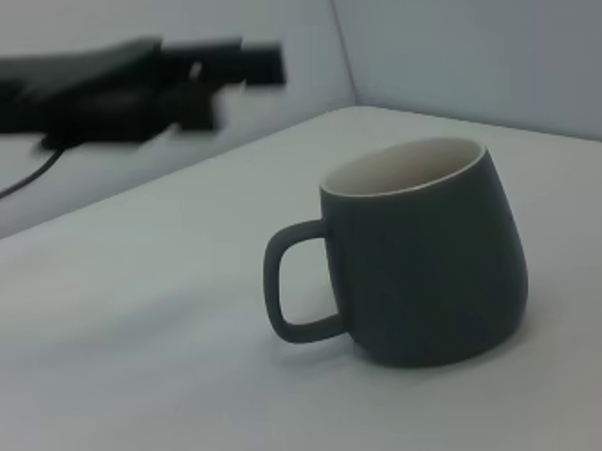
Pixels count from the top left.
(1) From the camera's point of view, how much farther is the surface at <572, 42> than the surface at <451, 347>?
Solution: 230 millimeters.
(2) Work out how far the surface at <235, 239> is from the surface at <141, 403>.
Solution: Roughly 219 millimeters.
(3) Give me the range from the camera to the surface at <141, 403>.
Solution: Depth: 551 millimeters.
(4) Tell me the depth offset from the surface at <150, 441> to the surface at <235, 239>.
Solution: 239 millimeters more distance.
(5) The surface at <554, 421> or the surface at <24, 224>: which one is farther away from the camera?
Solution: The surface at <24, 224>, it's more distant.
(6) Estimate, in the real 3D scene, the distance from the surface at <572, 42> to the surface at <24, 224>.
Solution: 469 millimeters
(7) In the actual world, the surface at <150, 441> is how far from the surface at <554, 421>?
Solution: Approximately 186 millimeters.
